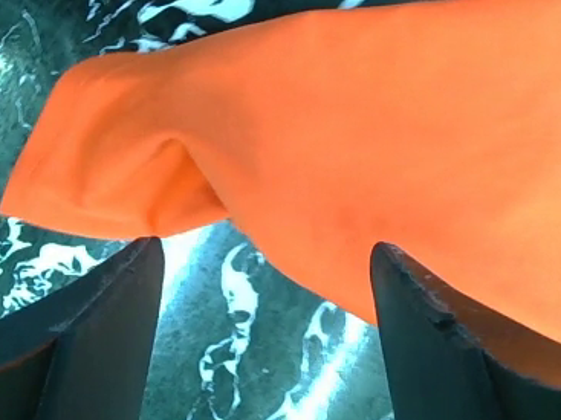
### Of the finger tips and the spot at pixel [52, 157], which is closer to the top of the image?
the spot at pixel [52, 157]

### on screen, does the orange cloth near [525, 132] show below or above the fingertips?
above

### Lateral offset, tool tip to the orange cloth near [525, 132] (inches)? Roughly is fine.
right 5 in

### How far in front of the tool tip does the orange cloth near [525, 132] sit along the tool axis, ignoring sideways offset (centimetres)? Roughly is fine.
12 cm

